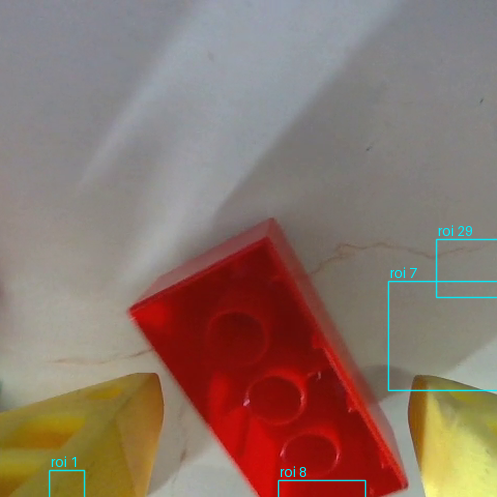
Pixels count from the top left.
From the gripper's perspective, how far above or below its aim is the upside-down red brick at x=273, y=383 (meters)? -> Up 0.007 m
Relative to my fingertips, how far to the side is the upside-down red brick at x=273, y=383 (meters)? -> Left 0.003 m
